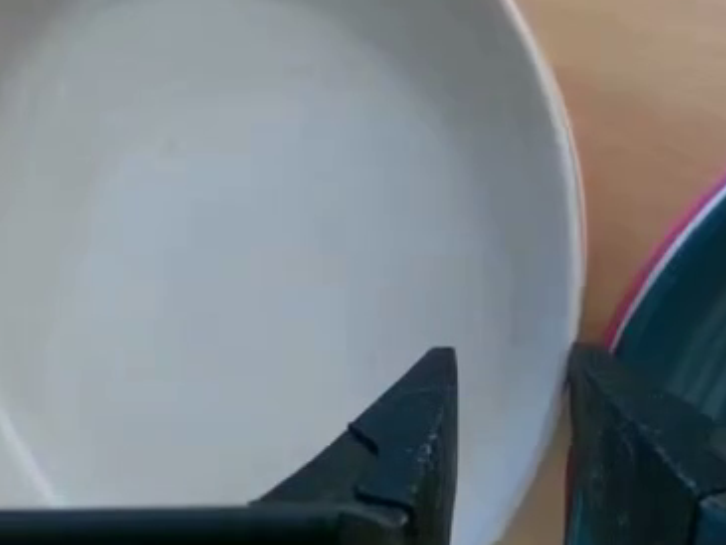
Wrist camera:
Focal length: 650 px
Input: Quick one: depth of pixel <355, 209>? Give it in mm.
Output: Around 160 mm.
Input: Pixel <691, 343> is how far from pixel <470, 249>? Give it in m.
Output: They're about 0.050 m apart.
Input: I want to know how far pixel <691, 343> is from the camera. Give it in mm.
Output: It's about 116 mm away.
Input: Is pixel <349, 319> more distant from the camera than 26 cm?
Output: no
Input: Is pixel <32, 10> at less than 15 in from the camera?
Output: yes
